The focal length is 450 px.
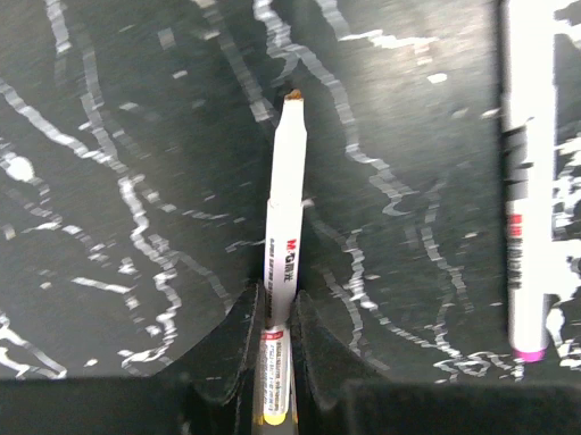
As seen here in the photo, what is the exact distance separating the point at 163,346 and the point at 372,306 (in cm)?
7.8

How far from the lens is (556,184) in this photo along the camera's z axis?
128 mm

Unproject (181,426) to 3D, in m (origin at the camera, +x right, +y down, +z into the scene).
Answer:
(-0.009, 0.016, 0.034)

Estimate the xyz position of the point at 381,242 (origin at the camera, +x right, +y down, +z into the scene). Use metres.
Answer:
(0.028, 0.008, 0.138)

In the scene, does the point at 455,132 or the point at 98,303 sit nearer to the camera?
the point at 455,132

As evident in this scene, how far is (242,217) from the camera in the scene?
0.433 ft

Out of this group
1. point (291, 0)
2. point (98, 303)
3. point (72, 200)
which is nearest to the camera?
point (291, 0)

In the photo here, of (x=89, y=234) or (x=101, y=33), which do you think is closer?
(x=101, y=33)

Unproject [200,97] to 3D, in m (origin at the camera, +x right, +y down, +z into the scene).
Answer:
(-0.022, -0.030, 0.112)

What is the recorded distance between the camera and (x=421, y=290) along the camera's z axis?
0.15 m

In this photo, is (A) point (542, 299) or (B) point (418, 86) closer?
(B) point (418, 86)

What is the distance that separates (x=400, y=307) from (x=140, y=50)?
0.11 meters

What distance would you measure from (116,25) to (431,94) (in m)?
0.08

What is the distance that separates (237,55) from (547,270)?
0.12 meters

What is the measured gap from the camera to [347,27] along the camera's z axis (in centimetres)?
10.4

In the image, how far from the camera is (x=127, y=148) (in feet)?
0.39

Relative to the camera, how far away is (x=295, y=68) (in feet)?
0.36

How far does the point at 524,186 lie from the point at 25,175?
5.36 inches

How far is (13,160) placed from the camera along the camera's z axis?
0.12m

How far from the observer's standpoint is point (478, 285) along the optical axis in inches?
5.85

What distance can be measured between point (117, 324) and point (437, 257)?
0.366 ft

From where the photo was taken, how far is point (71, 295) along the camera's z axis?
14.8cm

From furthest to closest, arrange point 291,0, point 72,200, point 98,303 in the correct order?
point 98,303 → point 72,200 → point 291,0
